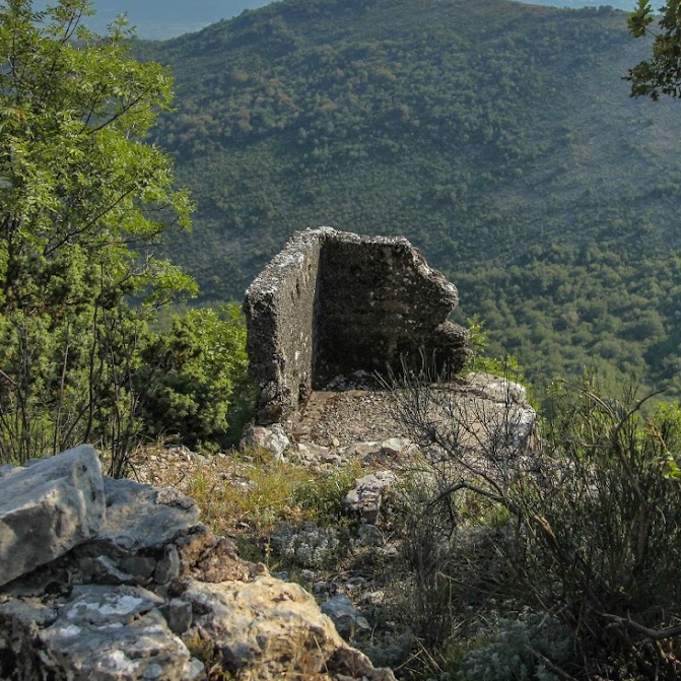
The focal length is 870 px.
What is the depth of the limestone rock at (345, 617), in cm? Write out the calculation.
Endpoints: (336, 595), (367, 634)
True size ≈ 26.2 cm
Size in pixels = sqrt((367 - 336)^2 + (634 - 595)^2) = 50 px
Distance from the camera = focal length * true size / size in pixels = 870 * 26.2 / 50 = 455.9 cm
